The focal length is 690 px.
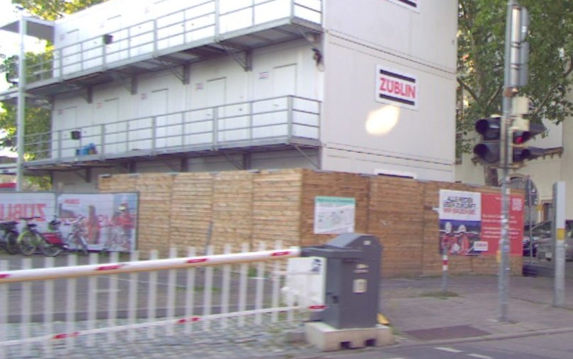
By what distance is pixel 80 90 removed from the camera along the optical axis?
27075 millimetres

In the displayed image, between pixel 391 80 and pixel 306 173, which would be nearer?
pixel 306 173

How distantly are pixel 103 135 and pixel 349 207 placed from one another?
12166mm

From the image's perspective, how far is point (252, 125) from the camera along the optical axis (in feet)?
65.2

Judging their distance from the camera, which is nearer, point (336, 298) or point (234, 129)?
point (336, 298)

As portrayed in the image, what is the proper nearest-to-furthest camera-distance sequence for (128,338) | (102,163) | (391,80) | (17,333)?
(17,333) → (128,338) → (391,80) → (102,163)

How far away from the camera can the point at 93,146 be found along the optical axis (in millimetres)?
26369

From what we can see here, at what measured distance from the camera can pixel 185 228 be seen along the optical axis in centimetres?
1995

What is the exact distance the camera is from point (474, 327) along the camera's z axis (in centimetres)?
1010

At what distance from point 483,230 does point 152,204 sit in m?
9.78

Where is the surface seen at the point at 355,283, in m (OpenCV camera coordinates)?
(0.91, 1.31, 9.07)

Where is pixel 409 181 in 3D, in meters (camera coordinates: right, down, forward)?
(3.24, 0.04, 18.07)

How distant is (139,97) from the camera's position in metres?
24.3

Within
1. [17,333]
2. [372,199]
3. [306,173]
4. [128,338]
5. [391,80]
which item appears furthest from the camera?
[391,80]

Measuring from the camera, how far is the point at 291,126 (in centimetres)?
1864

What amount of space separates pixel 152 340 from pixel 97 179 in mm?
15373

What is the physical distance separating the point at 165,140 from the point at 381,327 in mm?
15010

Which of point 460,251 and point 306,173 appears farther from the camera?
point 460,251

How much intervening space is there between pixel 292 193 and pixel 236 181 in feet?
8.29

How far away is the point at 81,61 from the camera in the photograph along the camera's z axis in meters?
27.2

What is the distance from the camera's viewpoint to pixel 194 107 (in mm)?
21964

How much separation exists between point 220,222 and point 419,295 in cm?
727

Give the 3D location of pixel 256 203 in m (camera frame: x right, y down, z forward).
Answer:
(-0.70, 0.59, 17.25)
